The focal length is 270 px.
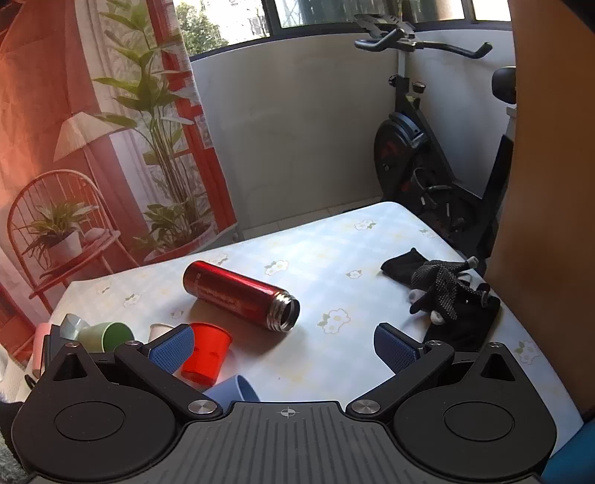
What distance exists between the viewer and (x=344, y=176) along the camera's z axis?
1.470 m

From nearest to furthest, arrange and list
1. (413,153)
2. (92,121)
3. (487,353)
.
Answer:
(487,353), (92,121), (413,153)

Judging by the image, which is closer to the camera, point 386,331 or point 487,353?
point 487,353

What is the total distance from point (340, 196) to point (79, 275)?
1.360 meters

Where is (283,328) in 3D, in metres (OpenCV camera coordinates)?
(-0.002, 0.088, 0.351)

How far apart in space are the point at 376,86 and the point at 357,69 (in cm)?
13.7

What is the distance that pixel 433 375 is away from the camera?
6.9cm

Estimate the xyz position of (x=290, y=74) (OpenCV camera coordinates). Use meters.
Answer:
(0.025, -0.886, 1.113)

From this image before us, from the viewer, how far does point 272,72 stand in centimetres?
109.3

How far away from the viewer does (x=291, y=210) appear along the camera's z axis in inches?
60.67

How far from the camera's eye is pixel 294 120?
4.119ft

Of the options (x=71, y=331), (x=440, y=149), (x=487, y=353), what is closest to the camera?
(x=487, y=353)

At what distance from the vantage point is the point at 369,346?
32.3cm

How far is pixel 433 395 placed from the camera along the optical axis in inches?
2.22

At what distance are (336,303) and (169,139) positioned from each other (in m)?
0.881

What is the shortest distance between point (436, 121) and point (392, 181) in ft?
1.256

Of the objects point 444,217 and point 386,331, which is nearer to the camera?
point 386,331

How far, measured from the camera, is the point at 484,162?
0.838 metres

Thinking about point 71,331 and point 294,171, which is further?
point 294,171

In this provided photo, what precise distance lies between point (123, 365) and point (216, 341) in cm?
26.3

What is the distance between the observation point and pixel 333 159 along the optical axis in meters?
1.405

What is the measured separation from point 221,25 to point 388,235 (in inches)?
53.49

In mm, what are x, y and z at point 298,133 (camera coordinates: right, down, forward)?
(64, -635, 1300)
